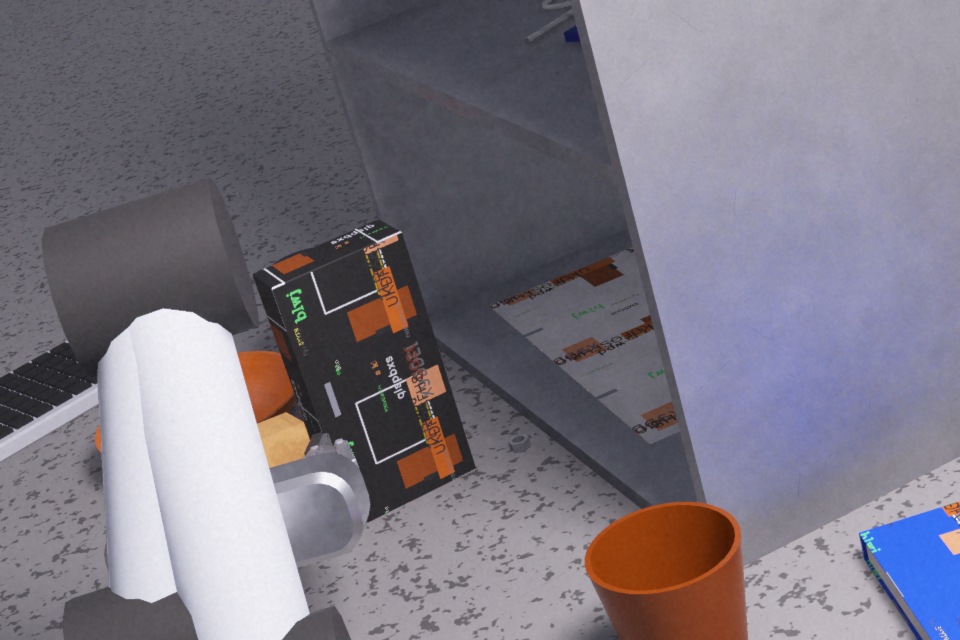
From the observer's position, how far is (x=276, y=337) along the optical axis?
110.3 cm

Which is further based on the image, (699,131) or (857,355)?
(857,355)

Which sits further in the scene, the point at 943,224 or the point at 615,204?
the point at 615,204

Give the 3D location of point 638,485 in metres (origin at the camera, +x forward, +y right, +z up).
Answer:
(1.060, 0.097, -0.101)

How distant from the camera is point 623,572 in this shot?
2.942ft

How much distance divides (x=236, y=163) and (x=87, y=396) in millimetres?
575

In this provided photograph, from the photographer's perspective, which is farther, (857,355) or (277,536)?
(857,355)

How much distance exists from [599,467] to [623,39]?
339mm

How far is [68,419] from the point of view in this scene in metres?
1.409

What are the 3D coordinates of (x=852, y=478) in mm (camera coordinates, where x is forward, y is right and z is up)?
(986, 212, -90)

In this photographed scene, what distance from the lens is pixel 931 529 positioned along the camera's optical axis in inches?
36.39

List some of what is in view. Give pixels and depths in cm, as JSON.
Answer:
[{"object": "nut", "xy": [519, 443], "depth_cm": 115.9}]

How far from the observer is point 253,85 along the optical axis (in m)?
2.230

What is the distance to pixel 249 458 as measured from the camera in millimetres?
763

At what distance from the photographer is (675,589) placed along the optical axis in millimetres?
827

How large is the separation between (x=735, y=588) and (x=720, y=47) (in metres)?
0.269

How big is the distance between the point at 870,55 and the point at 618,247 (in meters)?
0.506

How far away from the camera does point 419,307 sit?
3.629ft
